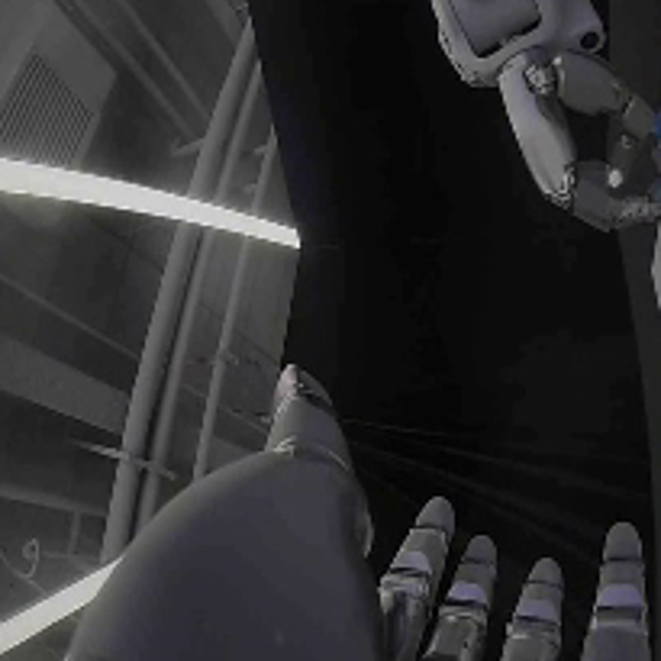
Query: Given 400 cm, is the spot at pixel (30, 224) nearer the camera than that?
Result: Yes.
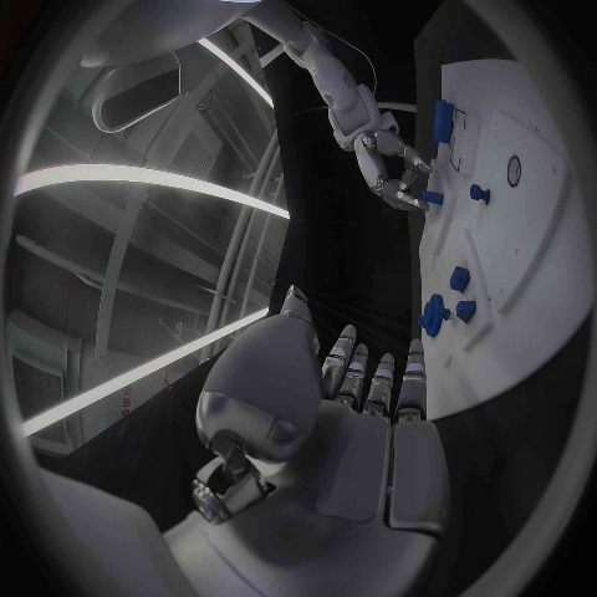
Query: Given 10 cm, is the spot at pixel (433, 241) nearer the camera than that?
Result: No.
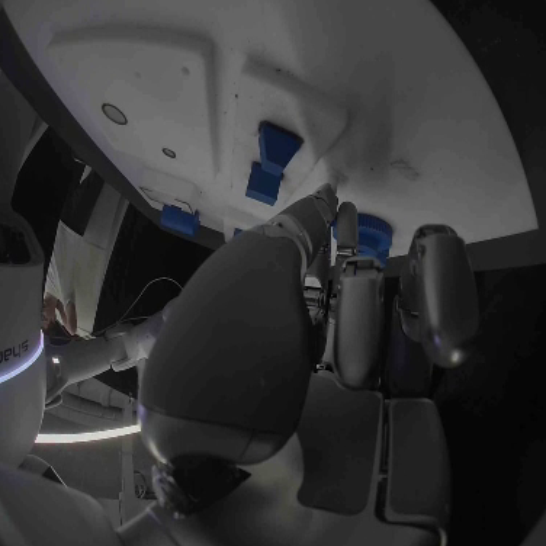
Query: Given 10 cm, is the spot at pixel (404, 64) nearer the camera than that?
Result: Yes.
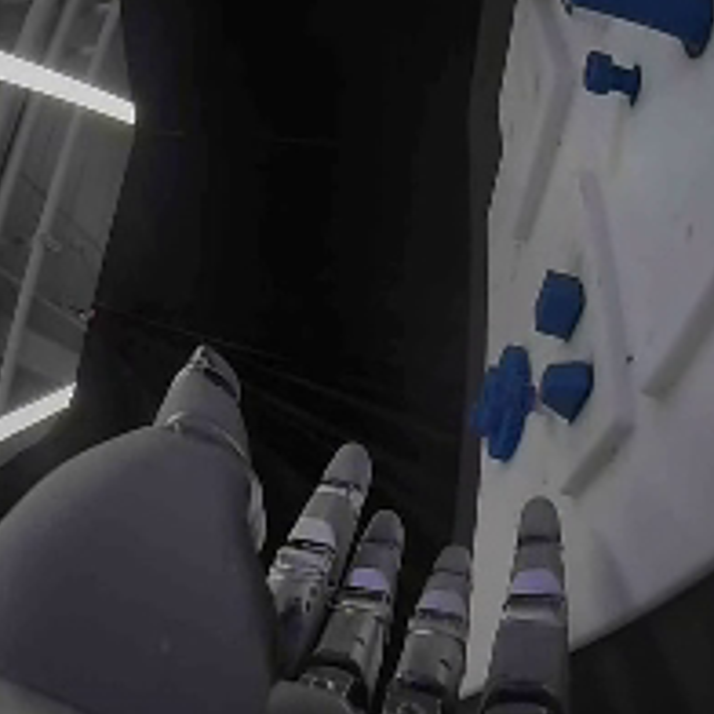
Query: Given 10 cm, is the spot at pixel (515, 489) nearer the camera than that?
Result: No.
